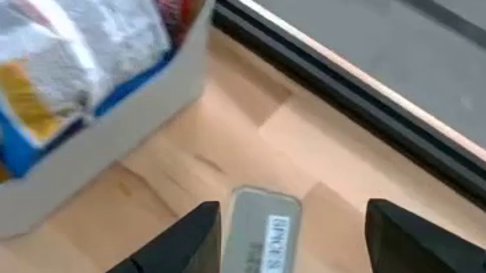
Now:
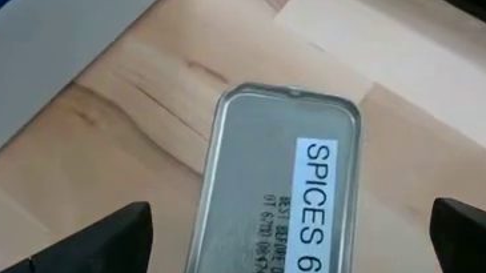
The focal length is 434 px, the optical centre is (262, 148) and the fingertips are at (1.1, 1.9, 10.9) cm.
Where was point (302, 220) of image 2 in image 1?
[268, 256]
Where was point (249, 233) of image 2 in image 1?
[243, 260]
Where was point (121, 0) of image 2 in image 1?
[159, 113]
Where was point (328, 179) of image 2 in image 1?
[283, 236]
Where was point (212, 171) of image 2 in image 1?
[226, 228]
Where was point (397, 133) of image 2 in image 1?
[327, 214]
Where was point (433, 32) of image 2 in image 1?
[358, 151]
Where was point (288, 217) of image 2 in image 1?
[262, 254]
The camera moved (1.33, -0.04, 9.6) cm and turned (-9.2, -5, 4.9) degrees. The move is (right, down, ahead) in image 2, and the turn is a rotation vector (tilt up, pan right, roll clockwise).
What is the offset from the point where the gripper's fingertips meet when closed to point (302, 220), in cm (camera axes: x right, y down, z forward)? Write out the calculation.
In image 1: (268, 256)
Lens distortion: small
With the camera's turn undone = (268, 256) rotated by (9.2, 5, -4.9) degrees = (311, 182)
Parallax in y = 182 - 220 = -38 px
Pixels from centre = 182 - 148 = 34 px
Depth = (focal length × move down - pixels from centre × move ahead) / parallax = (434 × (-0.04) - 34 × 9.6) / (-38) = (-17.36 - 326.4) / (-38) = -343.76 / (-38) = 9.0 cm
Right of the camera = (x - centre x) × depth / focal length = (302 - 262) × 9.0 / 434 = 0.8 cm
Down from the camera = (y - centre y) × depth / focal length = (220 - 148) × 9.0 / 434 = 1.5 cm
From the fingertips = (right, down, depth) - fingertips = (0.8, 1.5, 9.0) - (1.1, 1.9, 10.9) = (-0.3, -0.4, -1.9) cm
Would the fingertips close on that exact spot? yes
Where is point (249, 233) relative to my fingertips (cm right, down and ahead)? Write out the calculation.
In image 1: (243, 260)
Lens distortion: small
With the camera's turn undone = (243, 260) rotated by (9.2, 5, -4.9) degrees = (287, 188)
Parallax in y = 188 - 233 = -45 px
Pixels from centre = 188 - 148 = 40 px
Depth = (focal length × move down - pixels from centre × move ahead) / parallax = (434 × (-0.04) - 40 × 9.6) / (-45) = (-17.36 - 384) / (-45) = -401.36 / (-45) = 8.9 cm
Right of the camera = (x - centre x) × depth / focal length = (249 - 262) × 8.9 / 434 = -0.3 cm
Down from the camera = (y - centre y) × depth / focal length = (233 - 148) × 8.9 / 434 = 1.7 cm
From the fingertips = (right, down, depth) - fingertips = (-0.3, 1.7, 8.9) - (1.1, 1.9, 10.9) = (-1.4, -0.2, -2.0) cm
Would the fingertips close on that exact spot? yes
